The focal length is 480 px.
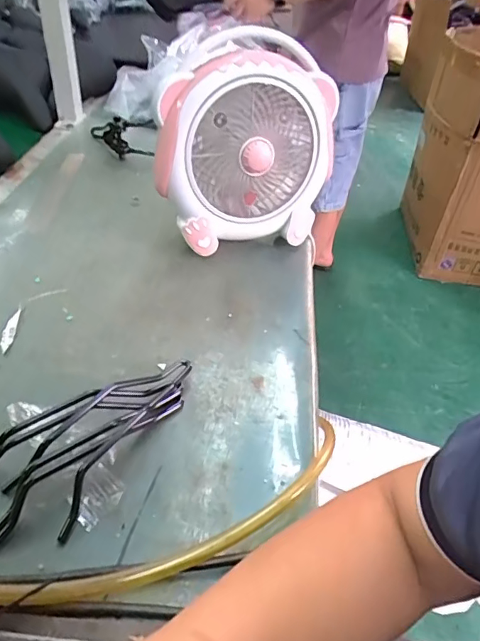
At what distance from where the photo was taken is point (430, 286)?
194.4 cm

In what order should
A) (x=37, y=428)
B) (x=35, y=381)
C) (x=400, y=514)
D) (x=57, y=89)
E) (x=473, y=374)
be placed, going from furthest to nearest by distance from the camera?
(x=473, y=374) → (x=57, y=89) → (x=35, y=381) → (x=37, y=428) → (x=400, y=514)

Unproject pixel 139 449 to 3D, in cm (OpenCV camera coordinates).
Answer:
(-9.4, 12.1, 45.0)

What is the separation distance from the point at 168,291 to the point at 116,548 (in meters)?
0.32

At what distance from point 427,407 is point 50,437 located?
1.35 meters

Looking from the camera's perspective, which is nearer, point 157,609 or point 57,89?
point 157,609

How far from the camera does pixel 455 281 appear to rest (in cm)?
196.9

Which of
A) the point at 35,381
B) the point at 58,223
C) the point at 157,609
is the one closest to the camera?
the point at 157,609

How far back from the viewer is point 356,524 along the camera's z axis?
11.94 inches

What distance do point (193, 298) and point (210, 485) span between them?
26.0cm

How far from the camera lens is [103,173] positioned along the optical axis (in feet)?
2.78

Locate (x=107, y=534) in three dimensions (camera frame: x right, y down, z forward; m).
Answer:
(-0.108, 0.174, 0.390)

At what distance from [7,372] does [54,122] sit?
662 mm

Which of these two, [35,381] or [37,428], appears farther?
[35,381]

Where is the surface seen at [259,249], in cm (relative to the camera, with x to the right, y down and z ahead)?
(2.9, -10.5, 71.3)

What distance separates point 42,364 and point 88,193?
368 millimetres

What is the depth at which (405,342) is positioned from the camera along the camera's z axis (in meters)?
1.75

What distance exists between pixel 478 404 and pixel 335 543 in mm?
1459

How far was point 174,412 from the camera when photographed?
0.49 metres

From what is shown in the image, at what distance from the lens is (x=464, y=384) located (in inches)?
62.93

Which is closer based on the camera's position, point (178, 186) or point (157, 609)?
point (157, 609)

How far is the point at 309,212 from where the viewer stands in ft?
2.37

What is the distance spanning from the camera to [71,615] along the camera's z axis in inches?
13.30
